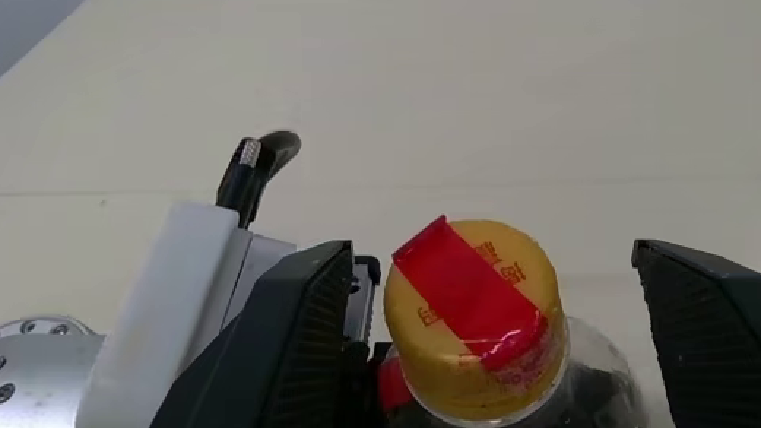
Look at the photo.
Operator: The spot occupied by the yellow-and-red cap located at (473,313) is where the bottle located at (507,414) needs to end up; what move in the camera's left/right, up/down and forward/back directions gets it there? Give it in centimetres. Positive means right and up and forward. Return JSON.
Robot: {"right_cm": -0.6, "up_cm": 1.9, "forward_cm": -0.9}
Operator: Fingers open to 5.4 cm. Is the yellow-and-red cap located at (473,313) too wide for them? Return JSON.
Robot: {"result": false}
